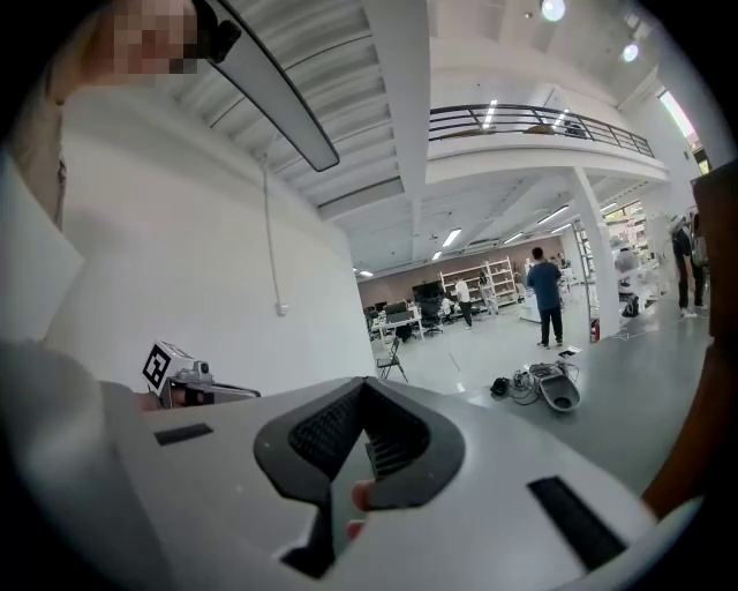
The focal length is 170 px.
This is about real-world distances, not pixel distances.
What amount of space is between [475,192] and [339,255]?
2.54 metres

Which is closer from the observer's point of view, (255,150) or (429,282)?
(255,150)

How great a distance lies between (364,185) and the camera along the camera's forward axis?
6.256 ft

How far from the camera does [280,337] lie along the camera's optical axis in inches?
42.48

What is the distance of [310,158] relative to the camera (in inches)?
37.10

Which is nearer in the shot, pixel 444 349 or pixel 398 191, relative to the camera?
pixel 398 191

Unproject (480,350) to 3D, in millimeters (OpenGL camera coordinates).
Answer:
(2355, -1229, -3236)

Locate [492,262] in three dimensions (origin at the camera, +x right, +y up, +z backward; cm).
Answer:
(410.9, 99.1, -504.4)

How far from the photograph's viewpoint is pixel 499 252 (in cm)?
500.0

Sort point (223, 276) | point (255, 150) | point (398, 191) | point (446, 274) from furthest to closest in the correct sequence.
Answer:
1. point (446, 274)
2. point (398, 191)
3. point (255, 150)
4. point (223, 276)

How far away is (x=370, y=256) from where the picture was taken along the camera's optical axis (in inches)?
195.25

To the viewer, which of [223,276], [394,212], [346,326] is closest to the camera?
[223,276]

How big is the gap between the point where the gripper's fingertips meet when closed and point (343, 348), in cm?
198.7

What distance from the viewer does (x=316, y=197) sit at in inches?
76.06

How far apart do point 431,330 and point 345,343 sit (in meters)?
4.46

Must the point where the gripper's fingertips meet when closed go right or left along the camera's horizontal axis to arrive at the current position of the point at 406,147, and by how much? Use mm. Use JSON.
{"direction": "right", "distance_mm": 322}

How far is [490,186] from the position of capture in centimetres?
229.6

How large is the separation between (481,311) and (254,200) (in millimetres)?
7161

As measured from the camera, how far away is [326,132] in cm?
108.2

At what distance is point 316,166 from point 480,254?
5.67 meters

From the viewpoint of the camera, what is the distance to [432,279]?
527.7 centimetres

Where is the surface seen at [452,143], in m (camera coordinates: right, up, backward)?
(0.951, 1.698, -1.517)

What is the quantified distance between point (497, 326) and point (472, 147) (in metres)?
4.64

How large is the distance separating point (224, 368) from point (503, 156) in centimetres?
315.2

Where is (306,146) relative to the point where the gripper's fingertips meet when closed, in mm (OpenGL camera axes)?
(-372, 934, -726)

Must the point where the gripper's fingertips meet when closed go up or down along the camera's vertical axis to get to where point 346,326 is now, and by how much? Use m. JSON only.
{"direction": "down", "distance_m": 0.385}

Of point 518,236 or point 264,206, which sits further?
point 518,236
